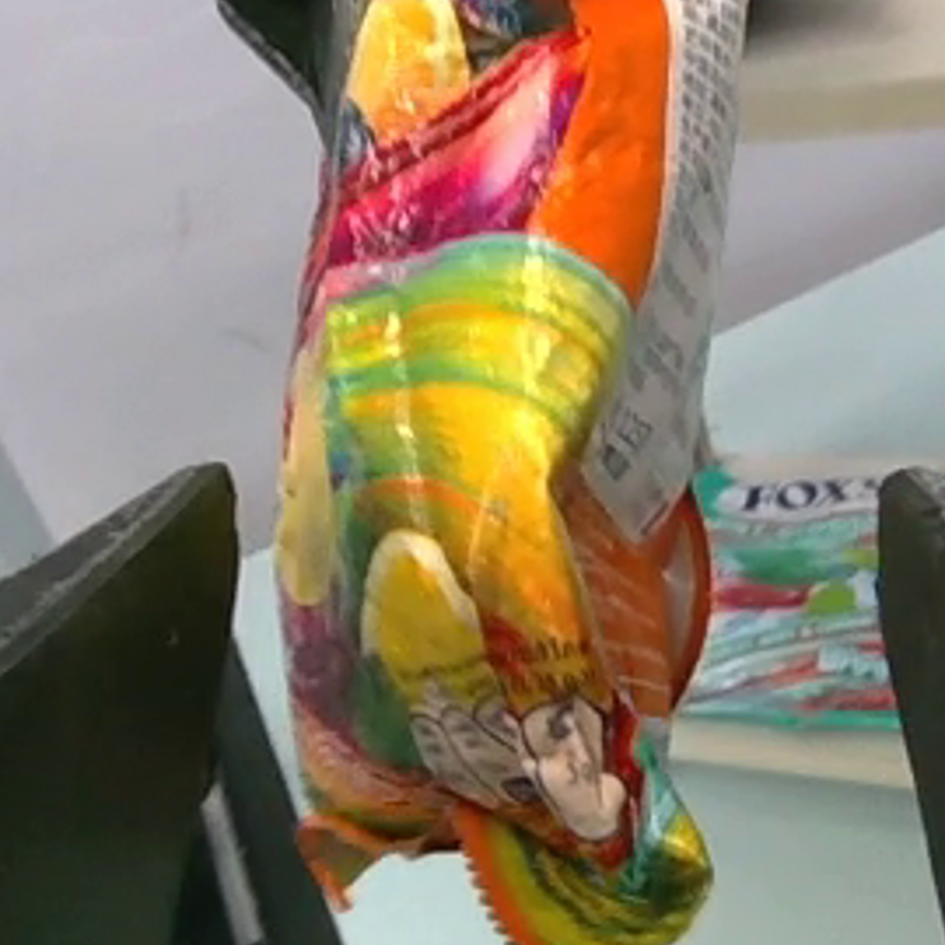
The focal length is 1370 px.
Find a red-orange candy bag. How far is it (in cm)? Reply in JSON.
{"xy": [491, 533], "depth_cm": 12.2}
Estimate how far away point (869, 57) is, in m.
0.408
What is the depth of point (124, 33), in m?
0.811
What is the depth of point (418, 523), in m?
0.126
